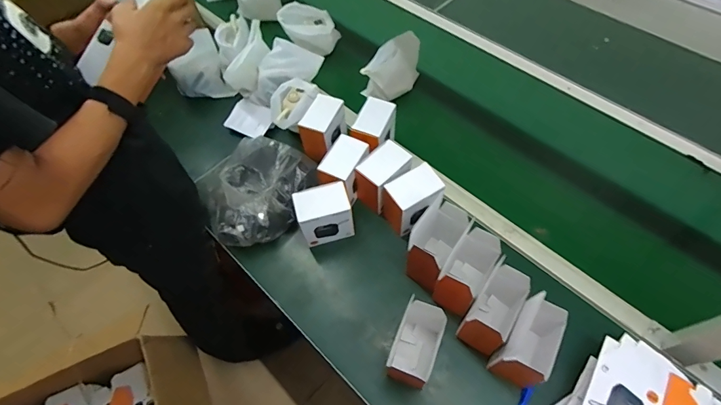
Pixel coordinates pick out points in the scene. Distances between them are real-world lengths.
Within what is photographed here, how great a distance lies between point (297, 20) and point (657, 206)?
1.04m

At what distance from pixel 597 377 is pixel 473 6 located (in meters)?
1.03

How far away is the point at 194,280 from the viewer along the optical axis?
1.03 meters

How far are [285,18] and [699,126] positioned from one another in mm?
1128

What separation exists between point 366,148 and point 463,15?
69.1cm

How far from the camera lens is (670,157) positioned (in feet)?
3.23

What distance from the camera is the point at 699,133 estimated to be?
3.419ft

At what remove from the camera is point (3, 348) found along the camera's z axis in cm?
166.5

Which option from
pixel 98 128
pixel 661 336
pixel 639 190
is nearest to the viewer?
pixel 98 128

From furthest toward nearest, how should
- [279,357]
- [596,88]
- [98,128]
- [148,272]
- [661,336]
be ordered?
[279,357]
[596,88]
[148,272]
[661,336]
[98,128]

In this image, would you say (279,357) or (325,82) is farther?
(279,357)

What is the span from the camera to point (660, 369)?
58.9 cm

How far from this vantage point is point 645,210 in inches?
40.77

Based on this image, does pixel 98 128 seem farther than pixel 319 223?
No

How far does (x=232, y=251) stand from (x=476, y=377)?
0.50 metres

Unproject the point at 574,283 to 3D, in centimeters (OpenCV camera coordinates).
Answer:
(39.9, 15.1, 72.1)

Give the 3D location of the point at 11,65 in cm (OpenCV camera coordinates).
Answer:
(-41.7, -16.4, 46.2)

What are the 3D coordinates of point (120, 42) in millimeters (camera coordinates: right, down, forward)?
(-339, -226, 548)

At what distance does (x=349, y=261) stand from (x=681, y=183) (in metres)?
0.86

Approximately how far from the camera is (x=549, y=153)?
3.780 ft

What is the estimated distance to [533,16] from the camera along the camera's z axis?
1136mm

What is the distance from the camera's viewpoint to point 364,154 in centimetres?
75.5

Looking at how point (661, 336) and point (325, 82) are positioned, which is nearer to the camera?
point (661, 336)
